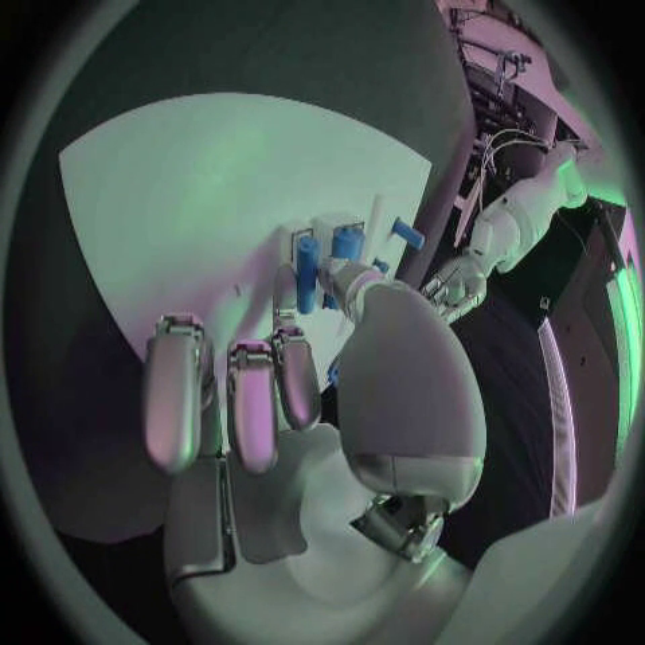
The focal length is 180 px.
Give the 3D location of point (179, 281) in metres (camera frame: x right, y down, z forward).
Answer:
(-0.078, -0.018, 0.084)

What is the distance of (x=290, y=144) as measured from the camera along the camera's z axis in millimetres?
89

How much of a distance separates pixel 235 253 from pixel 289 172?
5.3cm

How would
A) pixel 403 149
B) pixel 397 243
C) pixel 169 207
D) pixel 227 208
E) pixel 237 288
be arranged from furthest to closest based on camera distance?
pixel 397 243 → pixel 403 149 → pixel 237 288 → pixel 227 208 → pixel 169 207

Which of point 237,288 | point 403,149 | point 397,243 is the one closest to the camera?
point 237,288

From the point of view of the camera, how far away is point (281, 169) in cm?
9.5

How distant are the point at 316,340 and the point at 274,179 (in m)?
0.17

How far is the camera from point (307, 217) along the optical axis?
0.13 metres

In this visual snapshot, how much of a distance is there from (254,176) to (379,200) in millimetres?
146

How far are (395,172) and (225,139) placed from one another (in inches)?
7.35

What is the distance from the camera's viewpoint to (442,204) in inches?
15.54

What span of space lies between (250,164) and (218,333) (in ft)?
0.31

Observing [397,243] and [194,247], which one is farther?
[397,243]

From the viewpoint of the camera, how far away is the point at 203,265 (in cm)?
9.1

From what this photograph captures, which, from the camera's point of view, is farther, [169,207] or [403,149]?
[403,149]

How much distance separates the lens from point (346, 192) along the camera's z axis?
0.14 metres

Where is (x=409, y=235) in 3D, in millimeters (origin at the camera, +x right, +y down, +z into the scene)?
(117, -88, 206)

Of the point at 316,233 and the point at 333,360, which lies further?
the point at 333,360

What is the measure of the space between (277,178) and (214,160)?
40 mm

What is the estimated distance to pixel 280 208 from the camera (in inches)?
4.30

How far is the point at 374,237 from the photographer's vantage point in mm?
201

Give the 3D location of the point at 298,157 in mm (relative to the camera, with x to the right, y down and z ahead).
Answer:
(-12, -84, 98)

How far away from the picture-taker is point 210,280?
99 mm
